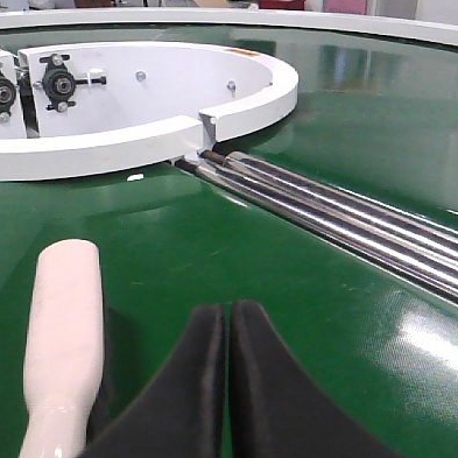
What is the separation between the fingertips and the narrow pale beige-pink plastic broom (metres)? 0.186
